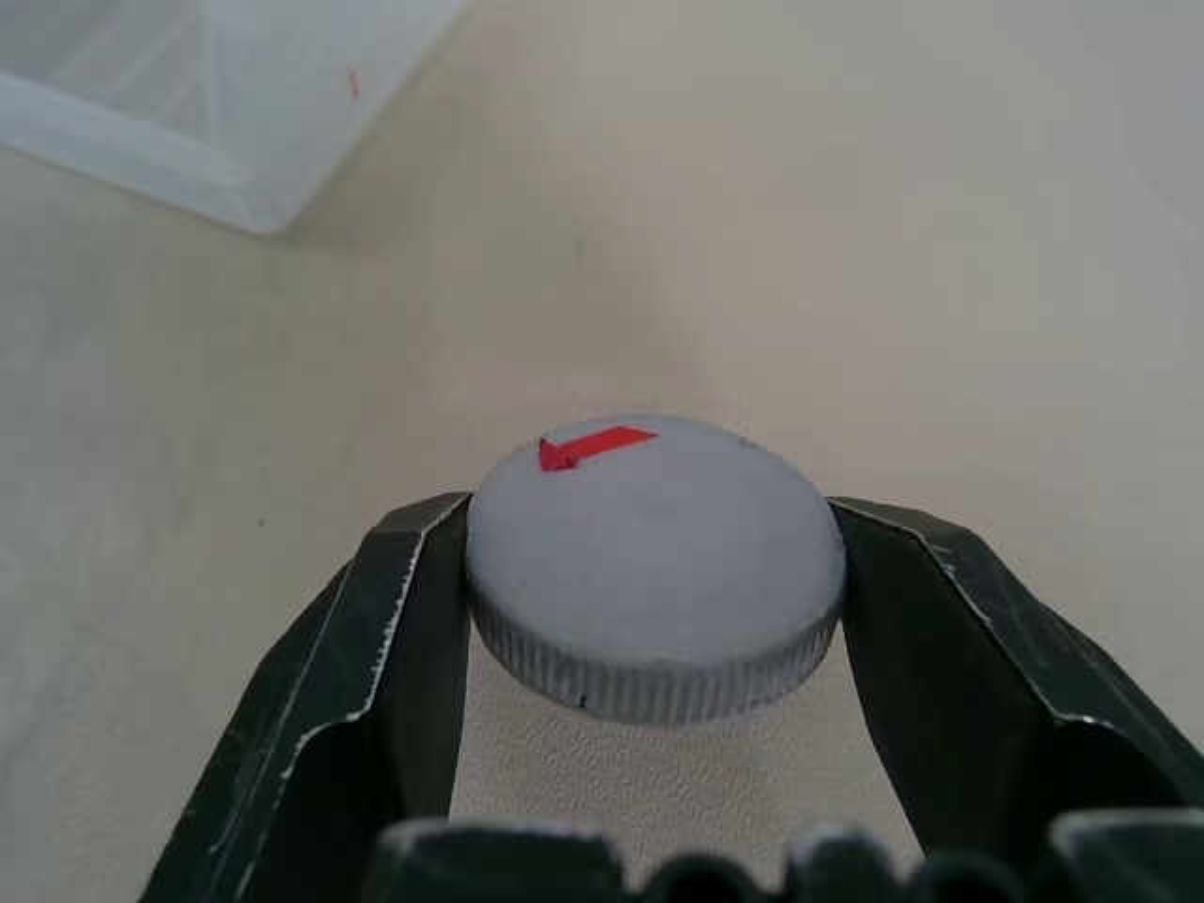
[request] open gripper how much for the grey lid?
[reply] 0.043 m
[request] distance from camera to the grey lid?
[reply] 0.080 m
